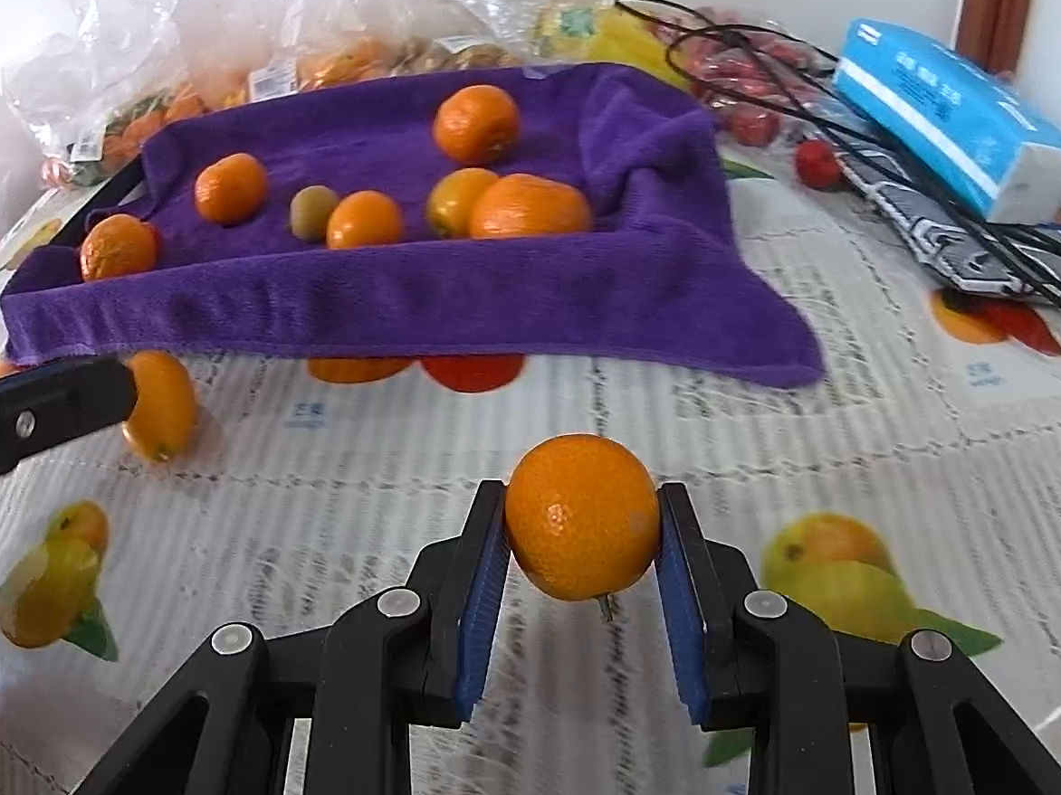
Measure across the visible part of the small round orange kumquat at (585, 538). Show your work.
Real size ≈ 3.3 cm
Edges: (569, 434), (595, 599)
Size in the image = √((595 − 569)² + (599 − 434)²) = 167 px
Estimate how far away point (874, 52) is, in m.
0.274
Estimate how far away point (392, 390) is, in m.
0.177
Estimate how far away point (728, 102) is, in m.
0.301
